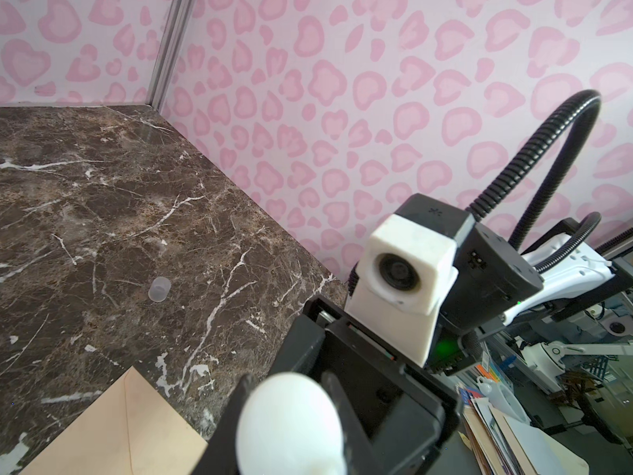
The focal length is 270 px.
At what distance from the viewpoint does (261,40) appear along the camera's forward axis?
1.977ft

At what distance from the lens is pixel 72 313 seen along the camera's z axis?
288mm

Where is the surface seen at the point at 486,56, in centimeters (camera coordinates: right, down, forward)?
(31.2, -31.6, 53.5)

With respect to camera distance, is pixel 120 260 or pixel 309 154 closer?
pixel 120 260

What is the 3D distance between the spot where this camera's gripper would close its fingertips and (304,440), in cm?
3.8

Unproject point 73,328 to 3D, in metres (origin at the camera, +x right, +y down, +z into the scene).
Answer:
(-0.285, 0.100, 0.280)

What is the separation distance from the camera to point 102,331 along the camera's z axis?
297 millimetres

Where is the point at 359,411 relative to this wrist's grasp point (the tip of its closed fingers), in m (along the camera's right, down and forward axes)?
(0.035, 0.043, 0.064)

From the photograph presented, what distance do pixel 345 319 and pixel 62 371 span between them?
31.2 centimetres

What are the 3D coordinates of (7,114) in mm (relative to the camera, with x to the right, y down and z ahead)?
(-515, -192, 384)

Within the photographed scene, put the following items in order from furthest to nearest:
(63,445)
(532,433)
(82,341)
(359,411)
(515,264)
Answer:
1. (532,433)
2. (82,341)
3. (63,445)
4. (515,264)
5. (359,411)

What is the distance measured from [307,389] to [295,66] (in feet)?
2.231

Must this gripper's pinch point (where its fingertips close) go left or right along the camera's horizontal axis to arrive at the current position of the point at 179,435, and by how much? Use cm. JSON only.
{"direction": "left", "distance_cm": 14.5}

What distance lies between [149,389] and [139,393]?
0.037ft

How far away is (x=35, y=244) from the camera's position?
30.3 cm

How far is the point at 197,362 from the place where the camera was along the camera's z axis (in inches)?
13.79

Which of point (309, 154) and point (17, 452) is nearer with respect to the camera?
point (17, 452)

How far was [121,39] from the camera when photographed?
0.529 metres

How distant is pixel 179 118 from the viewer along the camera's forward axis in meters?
0.720

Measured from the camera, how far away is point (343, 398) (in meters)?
0.080

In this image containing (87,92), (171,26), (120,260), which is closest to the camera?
(120,260)

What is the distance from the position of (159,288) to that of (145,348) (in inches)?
2.99

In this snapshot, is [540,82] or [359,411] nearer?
[359,411]

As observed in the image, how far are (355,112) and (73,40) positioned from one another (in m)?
0.576

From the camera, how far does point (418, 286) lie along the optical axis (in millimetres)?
122

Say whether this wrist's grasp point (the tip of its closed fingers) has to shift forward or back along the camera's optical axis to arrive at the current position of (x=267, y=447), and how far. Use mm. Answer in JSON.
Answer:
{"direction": "back", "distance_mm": 37}

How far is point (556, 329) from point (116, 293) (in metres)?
0.583
